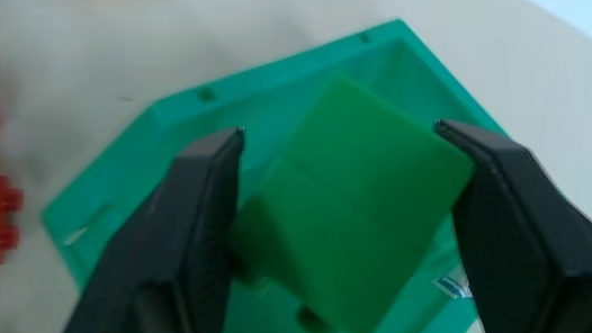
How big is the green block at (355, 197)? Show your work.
Real size ≈ 3.9 cm
Endpoints: (292, 290), (410, 119)
Size in the image = √((410 − 292)² + (290 − 119)²) = 208 px
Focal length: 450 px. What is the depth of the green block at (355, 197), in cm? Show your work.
Depth = focal length × real size / size in the image = 450 × 3.9 / 208 = 8.4 cm
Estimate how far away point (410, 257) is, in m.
0.082
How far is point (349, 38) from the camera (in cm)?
23.2
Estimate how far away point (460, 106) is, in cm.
24.4
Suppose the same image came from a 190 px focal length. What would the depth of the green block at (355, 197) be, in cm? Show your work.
Depth = focal length × real size / size in the image = 190 × 3.9 / 208 = 3.6 cm
